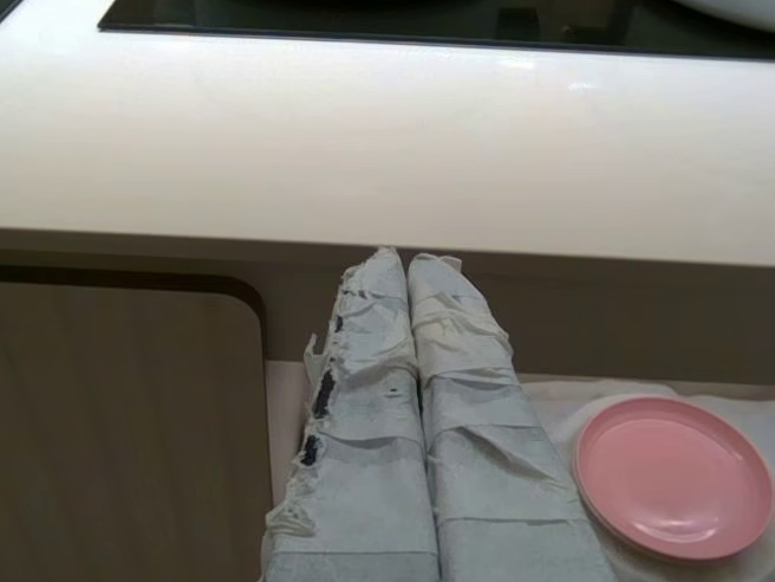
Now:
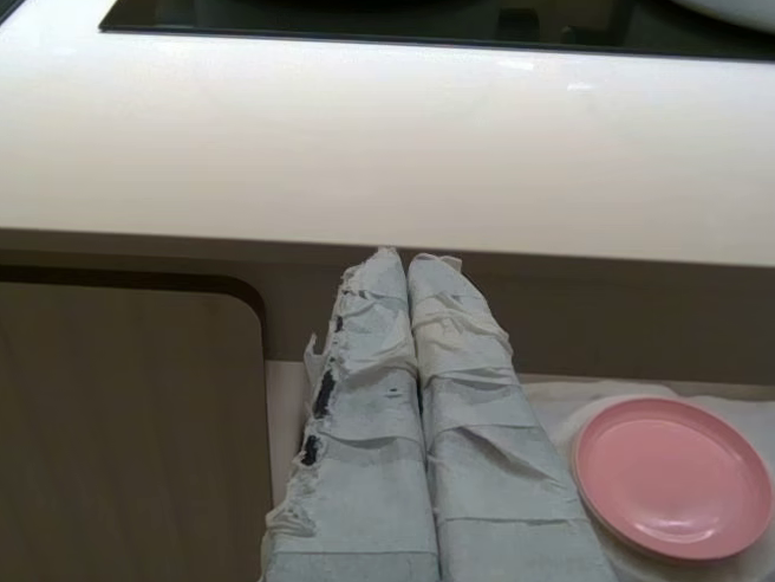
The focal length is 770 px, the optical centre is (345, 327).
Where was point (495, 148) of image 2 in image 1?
[495, 147]
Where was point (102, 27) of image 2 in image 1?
[101, 26]
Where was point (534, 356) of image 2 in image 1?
[534, 356]
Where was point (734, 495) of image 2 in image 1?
[734, 494]
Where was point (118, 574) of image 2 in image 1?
[118, 574]
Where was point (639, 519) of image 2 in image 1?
[640, 519]
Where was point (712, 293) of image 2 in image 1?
[713, 293]
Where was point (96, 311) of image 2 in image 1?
[95, 311]
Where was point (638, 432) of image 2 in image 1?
[638, 431]
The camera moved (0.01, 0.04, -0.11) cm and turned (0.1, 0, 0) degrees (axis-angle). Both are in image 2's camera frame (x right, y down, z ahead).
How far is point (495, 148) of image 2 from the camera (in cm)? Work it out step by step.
In image 1: (495, 147)
Lens distortion: small
Without the rotation = (495, 147) rotated by (-0.1, 0, 0) degrees = (495, 148)
Parallax in x = 495 - 495 = 0 px, too small to triangulate
Estimated depth ≈ 50.2 cm
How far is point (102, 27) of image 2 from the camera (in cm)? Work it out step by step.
In image 1: (101, 26)
Lens distortion: small
Without the rotation = (101, 26) rotated by (-0.1, 0, 0) degrees = (101, 28)
Parallax in x = 101 - 102 = -1 px, too small to triangulate
Estimated depth ≈ 62.8 cm
